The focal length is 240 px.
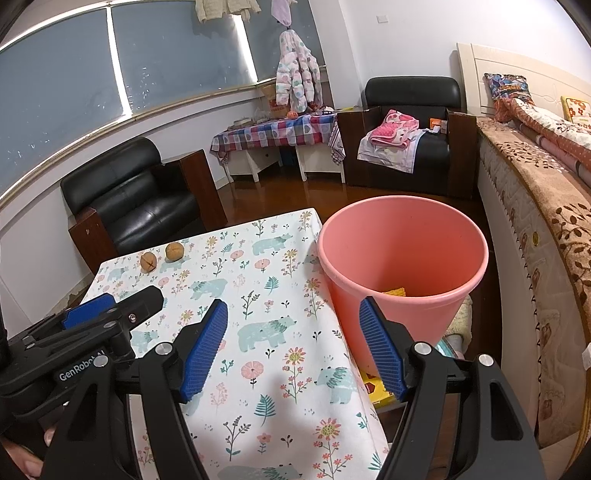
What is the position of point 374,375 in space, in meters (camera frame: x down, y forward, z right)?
(0.227, 0.336, 0.133)

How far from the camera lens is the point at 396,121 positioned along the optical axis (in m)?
1.352

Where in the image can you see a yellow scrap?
(394,293)

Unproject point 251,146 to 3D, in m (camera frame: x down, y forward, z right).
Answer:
(-0.811, 1.921, -0.377)

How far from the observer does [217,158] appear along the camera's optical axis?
218.9cm

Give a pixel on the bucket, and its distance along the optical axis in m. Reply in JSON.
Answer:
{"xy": [402, 255], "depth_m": 0.393}

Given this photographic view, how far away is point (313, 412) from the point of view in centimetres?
15.7

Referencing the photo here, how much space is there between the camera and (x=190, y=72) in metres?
1.649

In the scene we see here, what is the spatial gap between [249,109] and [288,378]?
2.746 m

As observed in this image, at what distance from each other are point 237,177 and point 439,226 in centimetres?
228.2

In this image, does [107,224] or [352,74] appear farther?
[352,74]

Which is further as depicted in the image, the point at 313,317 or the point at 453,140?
the point at 453,140

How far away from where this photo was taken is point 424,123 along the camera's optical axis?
53.64 inches

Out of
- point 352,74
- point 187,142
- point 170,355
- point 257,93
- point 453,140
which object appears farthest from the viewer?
point 257,93

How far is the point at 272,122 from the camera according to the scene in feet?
5.891

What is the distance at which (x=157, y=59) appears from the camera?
132.6cm

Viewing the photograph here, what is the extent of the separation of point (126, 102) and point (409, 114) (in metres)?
2.177

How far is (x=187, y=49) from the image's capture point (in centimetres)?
151.9

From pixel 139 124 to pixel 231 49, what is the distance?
140.1cm
